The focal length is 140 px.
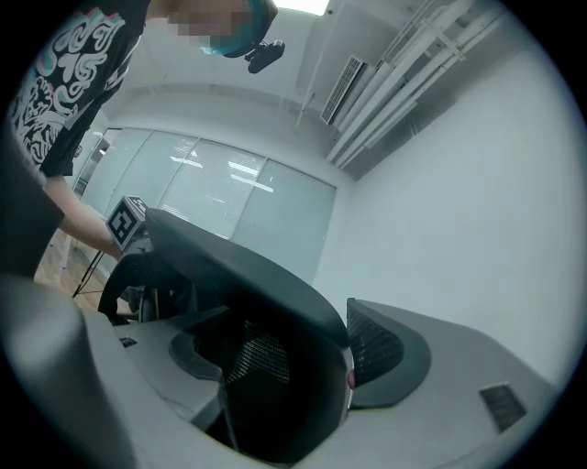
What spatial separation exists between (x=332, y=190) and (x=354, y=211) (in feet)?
1.45

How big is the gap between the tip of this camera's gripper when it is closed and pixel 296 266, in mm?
1591

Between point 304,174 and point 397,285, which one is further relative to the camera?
point 304,174

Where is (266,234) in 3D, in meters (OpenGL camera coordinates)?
(-0.316, -0.005, -1.634)

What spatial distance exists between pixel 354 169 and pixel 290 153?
1092 millimetres

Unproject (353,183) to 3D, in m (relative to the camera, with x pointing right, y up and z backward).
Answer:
(0.963, 0.795, -2.027)

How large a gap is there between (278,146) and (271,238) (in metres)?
1.36

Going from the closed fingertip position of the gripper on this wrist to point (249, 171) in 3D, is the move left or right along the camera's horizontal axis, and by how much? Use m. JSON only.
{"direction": "left", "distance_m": 0.571}

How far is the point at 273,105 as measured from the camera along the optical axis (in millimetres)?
1918

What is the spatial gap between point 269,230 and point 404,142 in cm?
188.9

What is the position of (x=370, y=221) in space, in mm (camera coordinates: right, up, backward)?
(865, 139, -1433)

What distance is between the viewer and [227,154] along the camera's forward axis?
1.66 m

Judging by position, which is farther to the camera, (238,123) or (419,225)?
(238,123)

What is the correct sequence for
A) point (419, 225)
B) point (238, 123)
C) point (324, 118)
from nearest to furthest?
point (419, 225), point (324, 118), point (238, 123)

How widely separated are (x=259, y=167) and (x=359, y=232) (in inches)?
60.67

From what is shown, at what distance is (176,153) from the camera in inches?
58.77

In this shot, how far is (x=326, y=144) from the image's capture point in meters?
2.03

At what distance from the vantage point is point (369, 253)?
4.208ft

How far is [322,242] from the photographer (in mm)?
1776

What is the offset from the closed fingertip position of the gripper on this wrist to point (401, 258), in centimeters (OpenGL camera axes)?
(84.4, -14.2, -79.7)

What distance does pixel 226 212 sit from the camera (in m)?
1.56

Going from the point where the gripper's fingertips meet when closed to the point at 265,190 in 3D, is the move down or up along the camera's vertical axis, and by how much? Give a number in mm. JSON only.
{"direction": "up", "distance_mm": 598}

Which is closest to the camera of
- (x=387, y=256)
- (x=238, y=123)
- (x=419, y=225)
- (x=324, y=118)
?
(x=419, y=225)

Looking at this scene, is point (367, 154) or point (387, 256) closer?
point (387, 256)

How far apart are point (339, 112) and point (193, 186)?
6.694ft

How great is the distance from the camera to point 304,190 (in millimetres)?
1830

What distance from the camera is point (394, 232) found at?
1.05 meters
